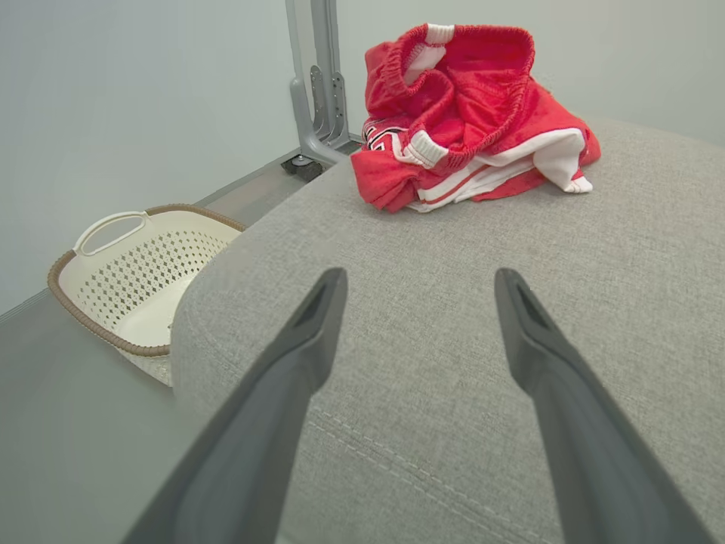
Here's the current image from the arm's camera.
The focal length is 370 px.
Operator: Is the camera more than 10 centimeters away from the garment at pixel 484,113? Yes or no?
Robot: Yes
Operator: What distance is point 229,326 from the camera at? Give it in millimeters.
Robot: 253 millimeters
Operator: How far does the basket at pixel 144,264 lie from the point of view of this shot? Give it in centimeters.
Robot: 68.5 centimeters
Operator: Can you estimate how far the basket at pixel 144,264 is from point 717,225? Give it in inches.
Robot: 30.7 inches
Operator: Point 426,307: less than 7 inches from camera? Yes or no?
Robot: No
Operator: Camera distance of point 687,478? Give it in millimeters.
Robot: 147 millimeters
